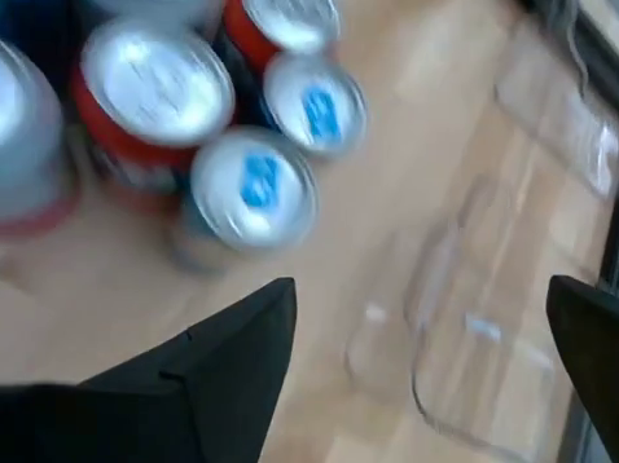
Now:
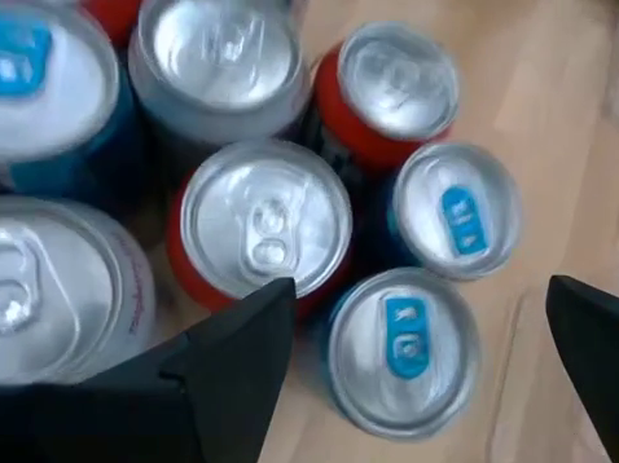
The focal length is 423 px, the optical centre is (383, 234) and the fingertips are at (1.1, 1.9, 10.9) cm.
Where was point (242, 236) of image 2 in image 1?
[139, 87]
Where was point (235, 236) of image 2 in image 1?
[133, 86]
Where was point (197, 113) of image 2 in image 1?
out of view
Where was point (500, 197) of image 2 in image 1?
[354, 106]
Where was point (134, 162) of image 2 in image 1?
[50, 15]
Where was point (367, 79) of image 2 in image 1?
out of view
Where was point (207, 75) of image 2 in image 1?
out of view
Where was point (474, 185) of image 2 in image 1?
[335, 95]
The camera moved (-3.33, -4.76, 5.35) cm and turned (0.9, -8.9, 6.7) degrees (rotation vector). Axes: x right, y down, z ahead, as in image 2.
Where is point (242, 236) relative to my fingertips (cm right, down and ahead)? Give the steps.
Match in image 1: (139, 87)
Lens distortion: small
Corrected for the turn = (139, 87) rotated by (-0.9, 8.9, -6.7) degrees = (207, 128)
Parallax in y = 128 - 236 = -108 px
Pixels from centre = 128 - 234 = -106 px
Depth = (focal length × move down - pixels from centre × move ahead) / parallax = (423 × (-4.76) - (-106) × 5.35) / (-108) = (-2013.48 - (-567.1)) / (-108) = -1446.38 / (-108) = 13.4 cm
Right of the camera = (x - centre x) × depth / focal length = (242 - 383) × 13.4 / 423 = -4.5 cm
Down from the camera = (y - centre y) × depth / focal length = (236 - 234) × 13.4 / 423 = 0.1 cm
Offset = (right, down, depth) - fingertips = (-4.5, 0.1, 13.4) - (1.1, 1.9, 10.9) = (-5.6, -1.8, 2.5) cm
Between the fingers? no
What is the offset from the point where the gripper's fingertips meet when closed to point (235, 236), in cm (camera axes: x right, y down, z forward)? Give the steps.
Match in image 1: (133, 86)
Lens distortion: small
Corrected for the turn = (133, 86) rotated by (-0.9, 8.9, -6.7) degrees = (202, 128)
Parallax in y = 128 - 236 = -108 px
Pixels from centre = 128 - 234 = -106 px
Depth = (focal length × move down - pixels from centre × move ahead) / parallax = (423 × (-4.76) - (-106) × 5.35) / (-108) = (-2013.48 - (-567.1)) / (-108) = -1446.38 / (-108) = 13.4 cm
Right of the camera = (x - centre x) × depth / focal length = (235 - 383) × 13.4 / 423 = -4.7 cm
Down from the camera = (y - centre y) × depth / focal length = (236 - 234) × 13.4 / 423 = 0.1 cm
Offset = (right, down, depth) - fingertips = (-4.7, 0.1, 13.4) - (1.1, 1.9, 10.9) = (-5.8, -1.8, 2.5) cm
Between the fingers? no
